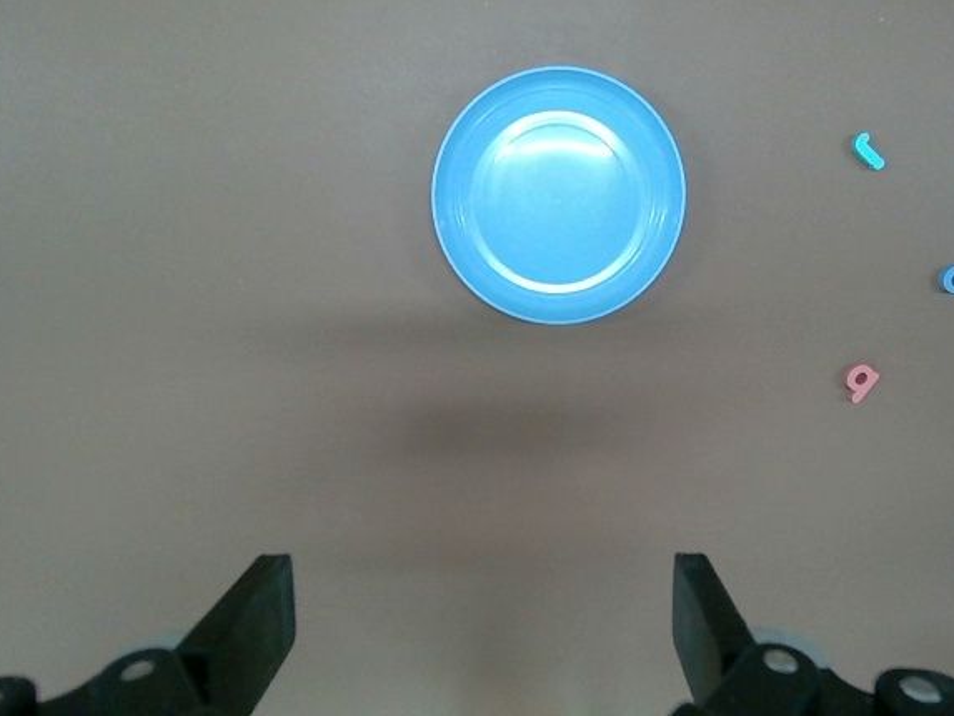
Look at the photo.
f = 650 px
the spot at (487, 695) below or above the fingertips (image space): below
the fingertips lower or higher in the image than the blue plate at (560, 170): lower
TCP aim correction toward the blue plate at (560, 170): 37 mm to the right; 153 mm up
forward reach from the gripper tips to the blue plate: 368 mm
